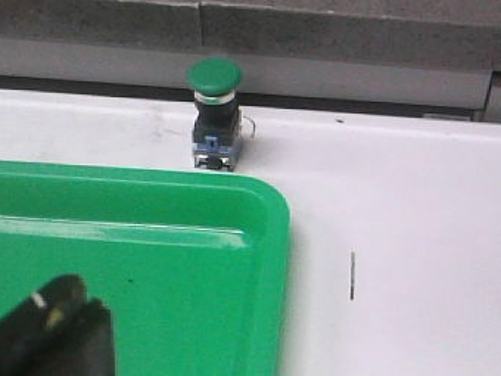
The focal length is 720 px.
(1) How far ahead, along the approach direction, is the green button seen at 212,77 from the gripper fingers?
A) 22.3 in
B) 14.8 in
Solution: B
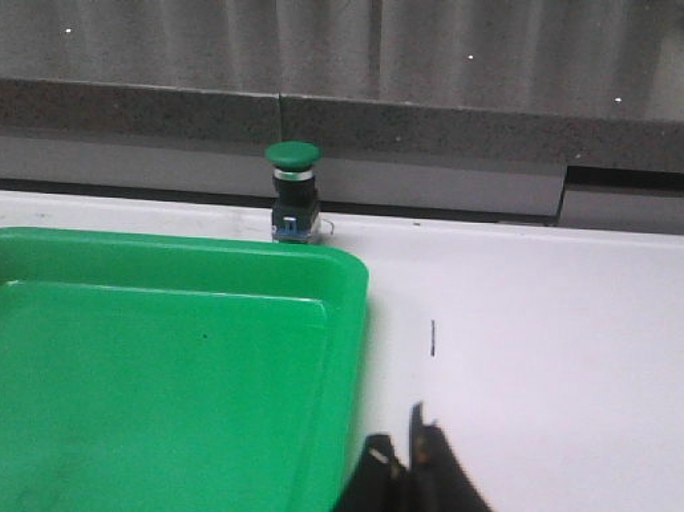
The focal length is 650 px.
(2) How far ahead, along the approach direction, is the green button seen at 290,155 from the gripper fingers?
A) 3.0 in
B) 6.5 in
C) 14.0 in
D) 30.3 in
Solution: C
